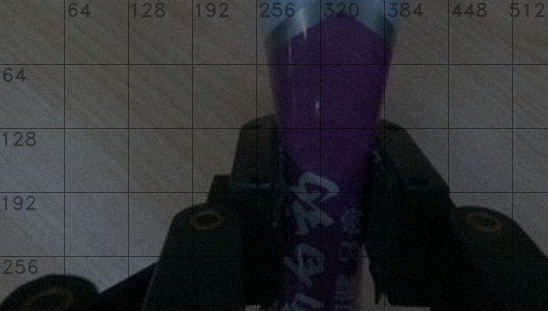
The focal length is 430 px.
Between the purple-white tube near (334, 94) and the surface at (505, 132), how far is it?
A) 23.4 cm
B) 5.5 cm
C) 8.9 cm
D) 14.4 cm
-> D
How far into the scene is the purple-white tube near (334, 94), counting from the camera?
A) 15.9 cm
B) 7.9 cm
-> B
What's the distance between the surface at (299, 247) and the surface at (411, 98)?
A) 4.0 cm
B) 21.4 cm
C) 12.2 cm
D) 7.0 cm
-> C
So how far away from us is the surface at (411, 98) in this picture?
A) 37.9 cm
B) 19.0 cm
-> B
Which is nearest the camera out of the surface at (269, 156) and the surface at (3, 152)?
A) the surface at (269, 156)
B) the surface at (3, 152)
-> A
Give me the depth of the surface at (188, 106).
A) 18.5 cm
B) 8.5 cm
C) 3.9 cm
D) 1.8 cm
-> A
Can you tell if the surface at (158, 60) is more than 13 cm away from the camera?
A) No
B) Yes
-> B
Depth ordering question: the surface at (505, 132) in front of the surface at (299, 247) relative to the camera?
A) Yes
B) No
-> B
